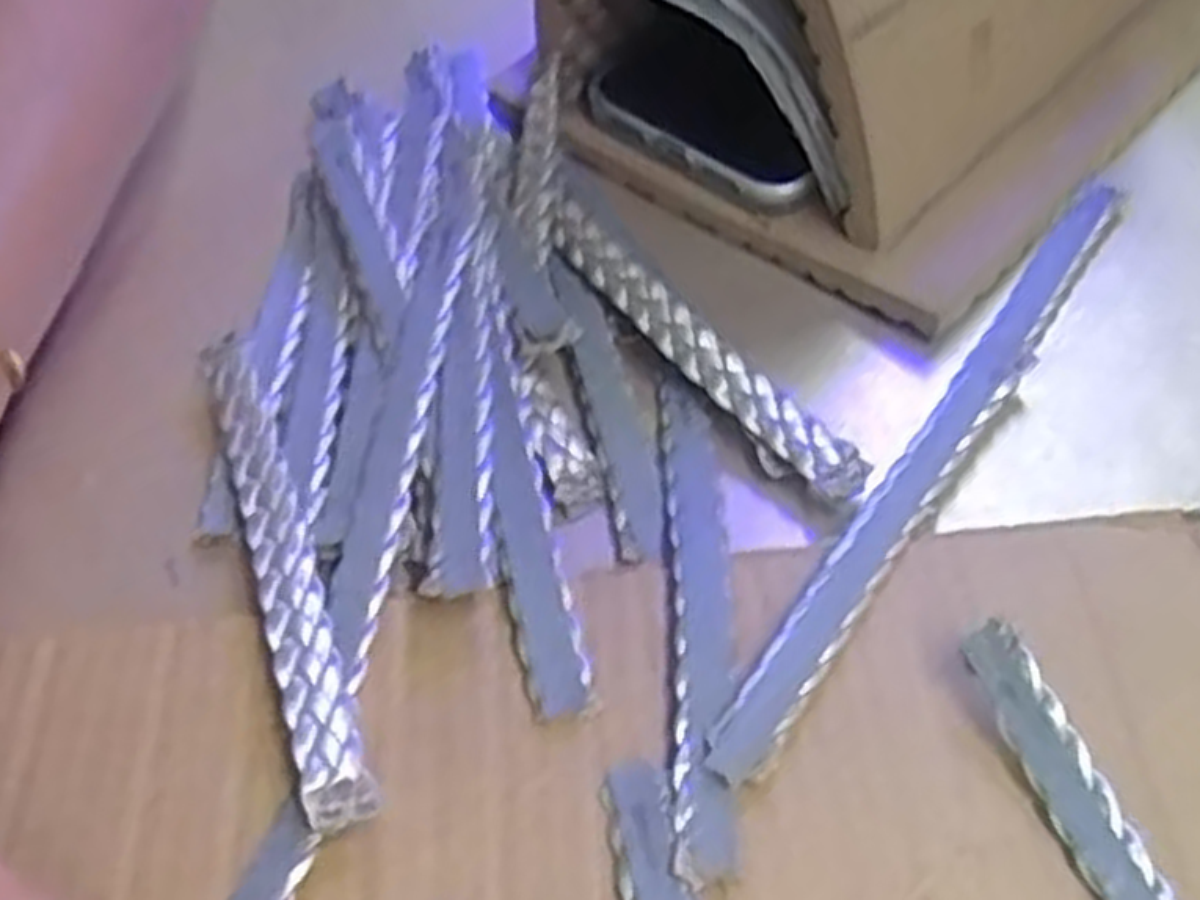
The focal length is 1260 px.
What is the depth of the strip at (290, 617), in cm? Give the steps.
Edges: (224, 340), (346, 829)
Real size: about 10.8 cm
Size in the image = sqrt((346 - 224)^2 + (829 - 340)^2) = 504 px
Distance = focal length * real size / size in the image = 1260 * 10.8 / 504 = 27.0 cm
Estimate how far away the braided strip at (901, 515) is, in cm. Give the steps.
Edges: (1110, 189), (719, 777)
Real size: about 16.6 cm
Size in the image = sqrt((1110 - 719)^2 + (777 - 189)^2) = 706 px
Distance = focal length * real size / size in the image = 1260 * 16.6 / 706 = 29.6 cm
